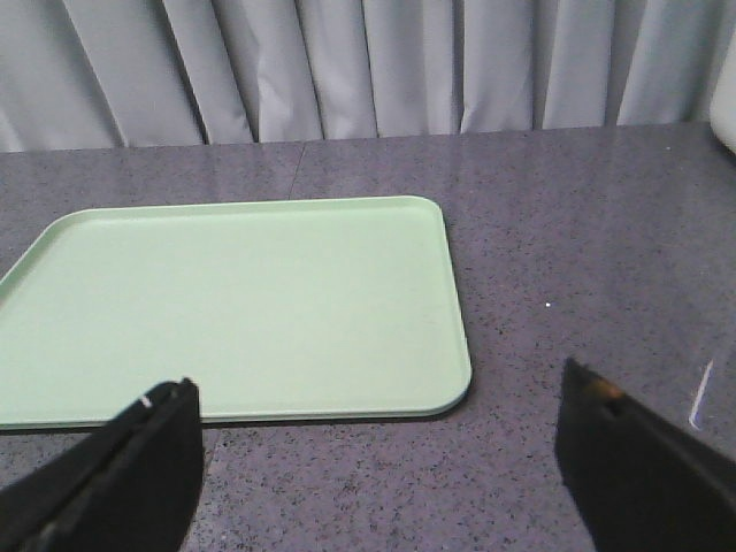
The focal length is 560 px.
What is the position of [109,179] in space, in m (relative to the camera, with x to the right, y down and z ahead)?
(-0.293, -0.095, 0.657)

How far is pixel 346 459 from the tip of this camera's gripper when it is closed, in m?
0.231

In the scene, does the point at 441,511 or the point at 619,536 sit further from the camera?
the point at 441,511

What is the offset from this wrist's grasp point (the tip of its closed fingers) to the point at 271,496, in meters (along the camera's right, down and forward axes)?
(-0.054, 0.097, 0.199)

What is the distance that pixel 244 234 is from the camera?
532 millimetres

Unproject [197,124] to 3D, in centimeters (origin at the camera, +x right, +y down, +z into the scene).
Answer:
(-21.1, -17.4, 71.9)

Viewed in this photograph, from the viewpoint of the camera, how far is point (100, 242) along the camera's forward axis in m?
0.536

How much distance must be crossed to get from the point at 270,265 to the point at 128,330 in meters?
0.124

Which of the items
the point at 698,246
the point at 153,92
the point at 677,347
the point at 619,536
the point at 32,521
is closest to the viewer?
the point at 32,521

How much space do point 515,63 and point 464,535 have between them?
528 mm

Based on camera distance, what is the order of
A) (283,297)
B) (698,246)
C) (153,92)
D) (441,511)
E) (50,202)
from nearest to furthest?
(441,511)
(283,297)
(698,246)
(50,202)
(153,92)

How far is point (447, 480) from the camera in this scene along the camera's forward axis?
317 mm

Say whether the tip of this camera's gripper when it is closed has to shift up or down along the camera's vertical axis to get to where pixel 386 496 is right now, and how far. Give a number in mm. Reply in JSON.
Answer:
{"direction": "down", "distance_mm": 96}

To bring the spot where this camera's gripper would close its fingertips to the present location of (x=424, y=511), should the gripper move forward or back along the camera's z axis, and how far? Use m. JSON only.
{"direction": "forward", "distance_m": 0.187}

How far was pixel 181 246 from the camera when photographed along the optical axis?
0.521 meters

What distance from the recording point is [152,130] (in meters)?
0.718

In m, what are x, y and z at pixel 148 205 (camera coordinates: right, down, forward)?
(-0.227, -0.061, 0.600)

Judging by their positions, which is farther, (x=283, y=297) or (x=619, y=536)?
(x=283, y=297)

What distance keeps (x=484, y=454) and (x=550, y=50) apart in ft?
1.623

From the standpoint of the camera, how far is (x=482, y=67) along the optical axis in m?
0.653

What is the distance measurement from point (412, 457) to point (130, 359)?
21.3cm

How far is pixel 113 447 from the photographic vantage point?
8.7 cm

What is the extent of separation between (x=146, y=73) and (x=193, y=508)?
2.161 ft

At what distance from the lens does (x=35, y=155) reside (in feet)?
2.386

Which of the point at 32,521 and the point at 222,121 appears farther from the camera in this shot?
the point at 222,121

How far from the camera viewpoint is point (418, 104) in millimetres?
690

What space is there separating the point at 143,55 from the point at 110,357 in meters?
0.401
